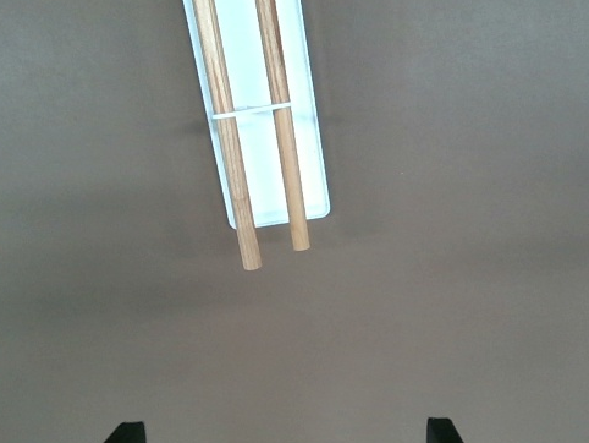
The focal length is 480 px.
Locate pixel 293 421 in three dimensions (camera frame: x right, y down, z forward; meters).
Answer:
(-0.001, 0.243, 0.562)

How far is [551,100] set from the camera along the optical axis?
47.2 cm

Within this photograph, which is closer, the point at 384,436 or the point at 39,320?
the point at 39,320

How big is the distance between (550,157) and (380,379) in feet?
1.022

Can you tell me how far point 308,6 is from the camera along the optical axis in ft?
1.484

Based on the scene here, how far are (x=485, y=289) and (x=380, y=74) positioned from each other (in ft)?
0.861

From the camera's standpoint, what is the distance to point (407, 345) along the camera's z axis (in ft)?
1.766

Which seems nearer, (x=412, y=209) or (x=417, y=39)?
(x=417, y=39)

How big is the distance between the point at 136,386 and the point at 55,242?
0.186m

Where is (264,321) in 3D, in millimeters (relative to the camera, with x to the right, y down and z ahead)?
(-33, 112, 529)

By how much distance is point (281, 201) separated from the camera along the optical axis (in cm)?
48.1

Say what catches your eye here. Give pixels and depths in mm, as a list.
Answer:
- rack (238, 60): 464 mm

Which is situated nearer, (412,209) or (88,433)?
(412,209)

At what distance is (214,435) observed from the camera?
22.28 inches

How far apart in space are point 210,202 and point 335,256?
0.143 meters

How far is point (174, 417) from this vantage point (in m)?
0.559

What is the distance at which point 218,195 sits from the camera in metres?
0.495

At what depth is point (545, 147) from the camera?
483 mm
